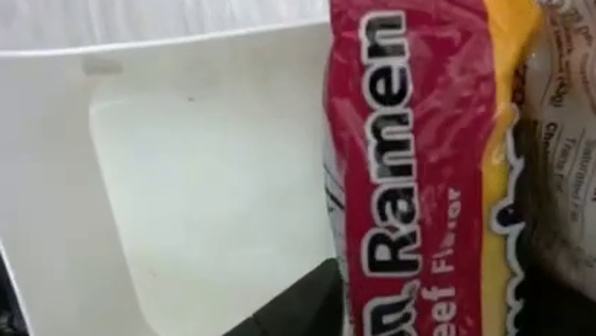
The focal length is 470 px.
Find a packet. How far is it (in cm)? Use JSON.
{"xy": [433, 16], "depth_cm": 6.7}
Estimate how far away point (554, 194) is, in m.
0.083
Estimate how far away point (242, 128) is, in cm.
17.9
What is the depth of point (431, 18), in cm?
6.7
